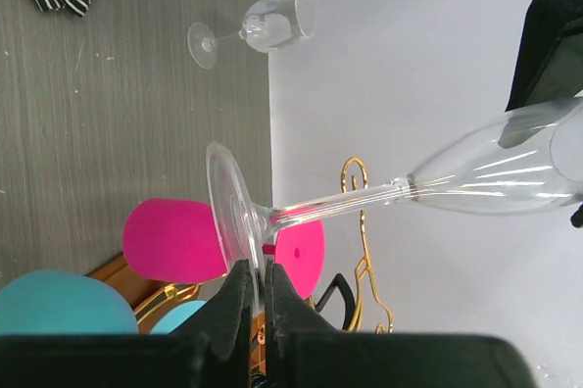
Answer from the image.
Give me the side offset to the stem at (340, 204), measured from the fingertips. Right: 1.4 in.
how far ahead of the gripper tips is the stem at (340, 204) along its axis Approximately 1.1 in.
